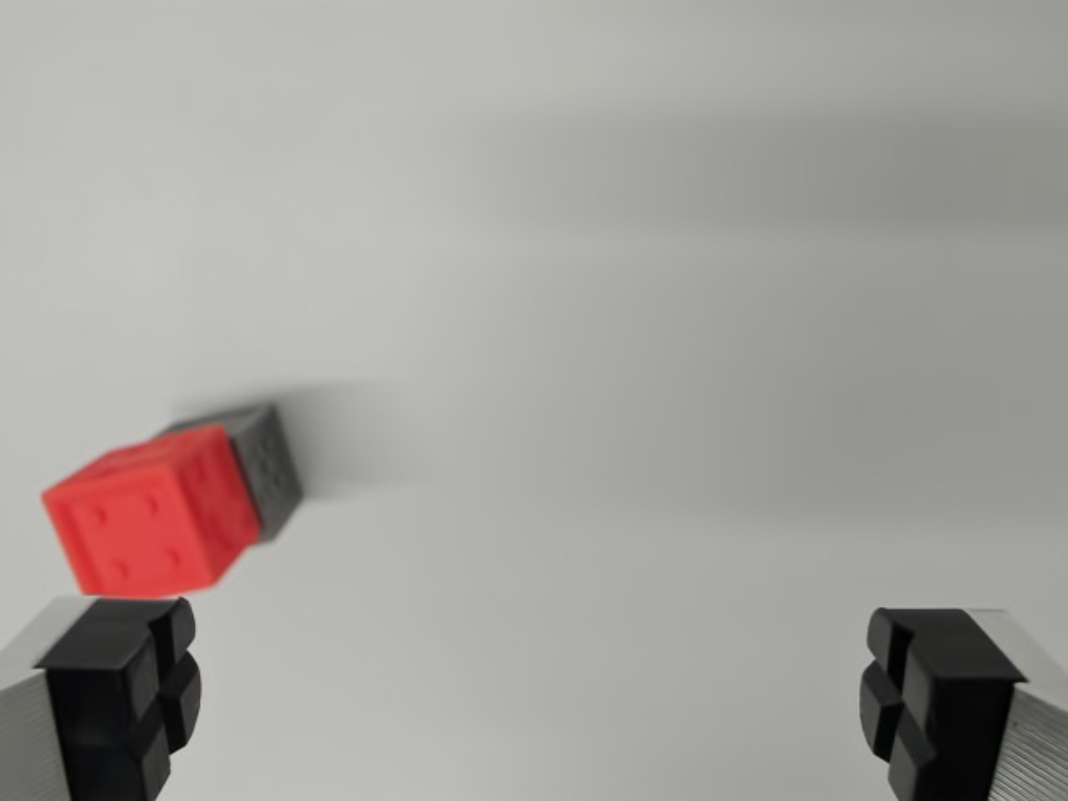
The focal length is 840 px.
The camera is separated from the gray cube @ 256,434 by 40 centimetres.
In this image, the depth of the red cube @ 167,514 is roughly 33 centimetres.
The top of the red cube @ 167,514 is 11 centimetres above the table.
